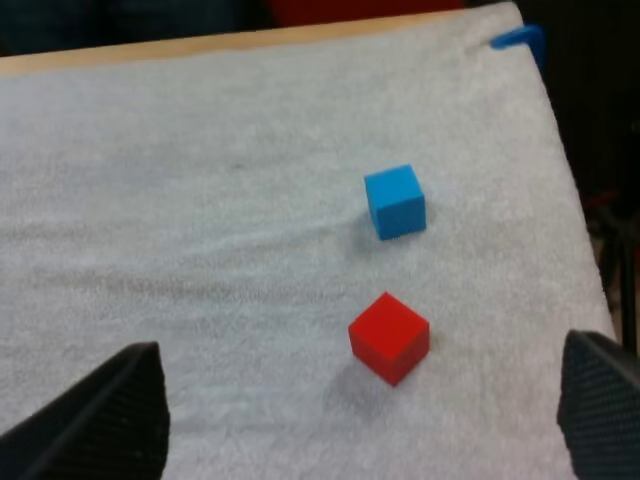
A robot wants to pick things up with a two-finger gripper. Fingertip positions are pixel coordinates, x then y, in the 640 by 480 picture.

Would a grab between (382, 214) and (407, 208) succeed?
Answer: No

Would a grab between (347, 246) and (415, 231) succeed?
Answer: No

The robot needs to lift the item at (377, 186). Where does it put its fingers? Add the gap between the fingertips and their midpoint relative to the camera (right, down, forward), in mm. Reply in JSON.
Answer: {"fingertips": [[358, 221], [430, 202]], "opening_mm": 62, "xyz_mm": [56, -32, 507]}

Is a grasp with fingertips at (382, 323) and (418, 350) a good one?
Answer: No

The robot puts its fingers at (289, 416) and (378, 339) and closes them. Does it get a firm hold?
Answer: No

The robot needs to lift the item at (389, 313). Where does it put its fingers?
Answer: [[345, 311], [441, 384]]

